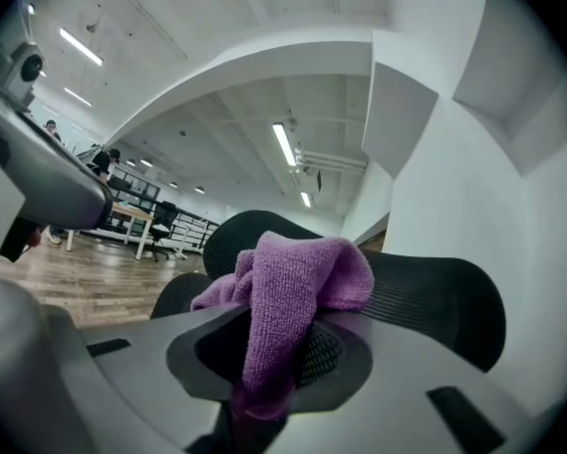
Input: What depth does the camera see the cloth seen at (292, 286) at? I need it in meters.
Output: 0.07 metres
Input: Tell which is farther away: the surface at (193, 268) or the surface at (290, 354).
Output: The surface at (193, 268)
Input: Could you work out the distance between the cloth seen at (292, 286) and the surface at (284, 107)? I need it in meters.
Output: 3.01 metres
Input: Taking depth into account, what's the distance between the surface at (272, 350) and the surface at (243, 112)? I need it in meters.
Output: 3.52 metres
